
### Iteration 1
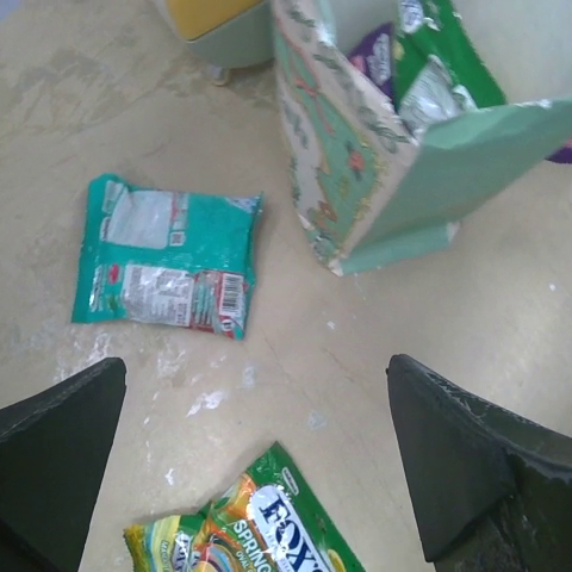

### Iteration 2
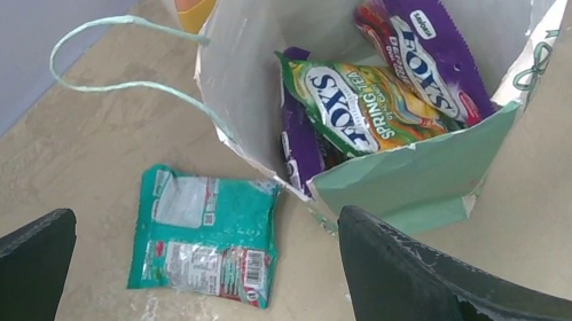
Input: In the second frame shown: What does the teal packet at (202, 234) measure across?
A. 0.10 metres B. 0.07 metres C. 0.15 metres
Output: C
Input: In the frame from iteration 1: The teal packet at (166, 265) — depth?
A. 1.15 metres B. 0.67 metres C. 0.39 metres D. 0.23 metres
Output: C
